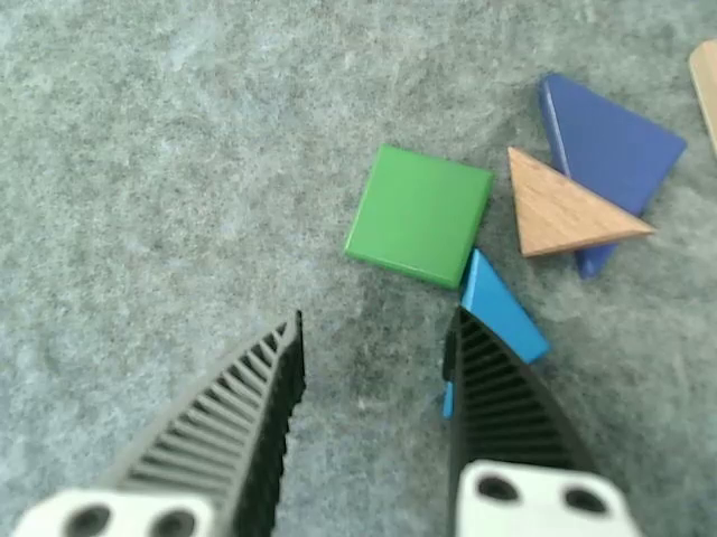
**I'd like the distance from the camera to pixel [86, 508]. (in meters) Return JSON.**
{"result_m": 0.070}

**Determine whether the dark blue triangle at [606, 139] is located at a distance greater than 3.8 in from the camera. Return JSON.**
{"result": true}

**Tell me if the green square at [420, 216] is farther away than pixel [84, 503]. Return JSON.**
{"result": true}

